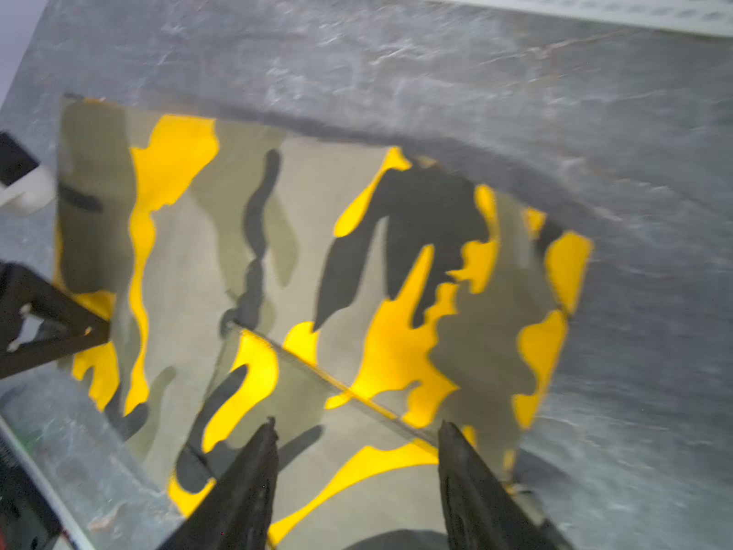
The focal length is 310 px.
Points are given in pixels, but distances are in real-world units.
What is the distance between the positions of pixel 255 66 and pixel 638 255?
290mm

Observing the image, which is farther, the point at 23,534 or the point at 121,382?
the point at 23,534

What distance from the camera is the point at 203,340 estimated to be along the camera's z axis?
6.78 inches

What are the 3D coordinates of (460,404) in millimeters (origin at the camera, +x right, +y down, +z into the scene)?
(43, 55, 144)

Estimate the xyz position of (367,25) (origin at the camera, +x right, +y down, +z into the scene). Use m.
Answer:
(0.000, -0.172, 0.221)

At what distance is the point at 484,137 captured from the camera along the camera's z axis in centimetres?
19.3

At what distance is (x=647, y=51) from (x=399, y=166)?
0.505 feet

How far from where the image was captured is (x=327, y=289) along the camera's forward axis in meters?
0.16

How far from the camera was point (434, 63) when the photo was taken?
20.5cm

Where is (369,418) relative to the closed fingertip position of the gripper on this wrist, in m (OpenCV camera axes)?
(0.006, 0.023, 0.069)

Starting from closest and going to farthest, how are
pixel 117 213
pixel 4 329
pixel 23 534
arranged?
pixel 4 329 → pixel 117 213 → pixel 23 534

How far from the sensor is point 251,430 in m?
0.17

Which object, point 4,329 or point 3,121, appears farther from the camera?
point 3,121

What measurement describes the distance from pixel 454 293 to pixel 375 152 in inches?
3.06

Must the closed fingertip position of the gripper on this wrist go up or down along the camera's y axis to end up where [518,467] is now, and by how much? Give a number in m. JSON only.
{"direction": "down", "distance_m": 0.051}

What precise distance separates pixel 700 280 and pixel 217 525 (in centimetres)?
22.4

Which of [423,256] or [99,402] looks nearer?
[423,256]

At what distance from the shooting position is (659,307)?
164 millimetres

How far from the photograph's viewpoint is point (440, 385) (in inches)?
5.74

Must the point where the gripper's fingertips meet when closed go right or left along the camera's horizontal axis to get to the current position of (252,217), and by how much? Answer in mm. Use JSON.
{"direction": "left", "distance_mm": 58}

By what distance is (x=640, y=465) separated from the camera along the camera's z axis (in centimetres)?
16.1

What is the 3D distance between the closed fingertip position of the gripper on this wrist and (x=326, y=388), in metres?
0.07

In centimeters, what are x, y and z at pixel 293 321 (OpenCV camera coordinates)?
(-4.0, 2.4, 16.6)

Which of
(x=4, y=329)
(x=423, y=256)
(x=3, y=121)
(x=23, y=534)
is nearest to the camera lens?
(x=423, y=256)

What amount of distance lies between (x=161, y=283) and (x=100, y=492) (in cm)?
20.3

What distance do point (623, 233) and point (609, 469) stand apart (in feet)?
0.38

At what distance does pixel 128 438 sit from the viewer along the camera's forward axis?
20.9 centimetres
